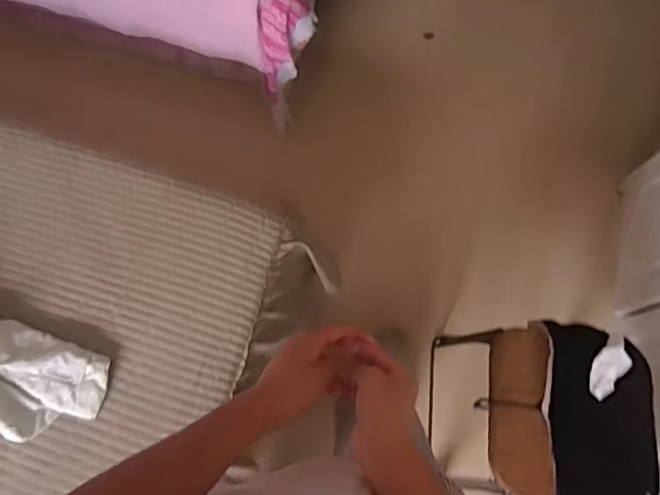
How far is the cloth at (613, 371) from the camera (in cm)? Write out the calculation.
Edge pixels: (624, 341), (589, 392)
Real span ≈ 10.9 cm
Span in the image = √((624 - 589)² + (392 - 341)²) = 62 px
Focal length ≈ 540 px
Depth = focal length · real span / span in the image = 540 · 10.9 / 62 = 94.9 cm
